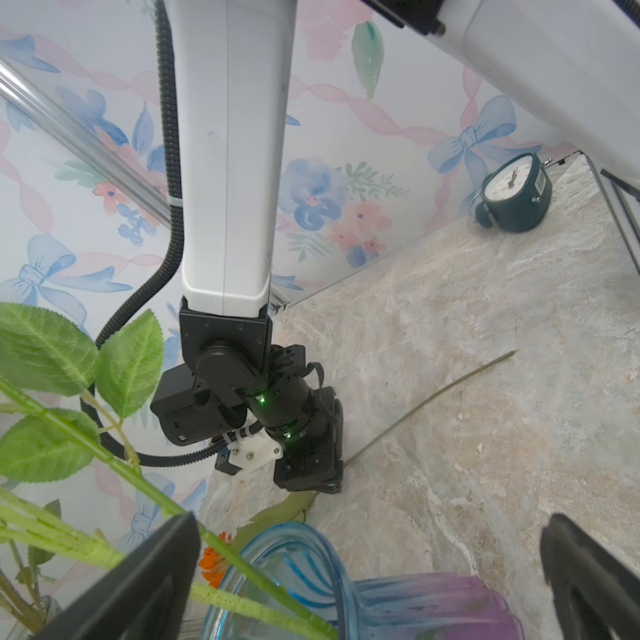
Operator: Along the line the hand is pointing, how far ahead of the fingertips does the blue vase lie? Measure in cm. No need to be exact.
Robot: 6 cm
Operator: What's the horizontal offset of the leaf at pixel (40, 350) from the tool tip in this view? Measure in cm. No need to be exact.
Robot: 16 cm left
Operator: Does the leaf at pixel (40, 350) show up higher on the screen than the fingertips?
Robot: yes
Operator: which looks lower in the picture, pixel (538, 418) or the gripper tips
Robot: the gripper tips
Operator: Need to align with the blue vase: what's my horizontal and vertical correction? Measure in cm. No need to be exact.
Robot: 3 cm right; 15 cm down
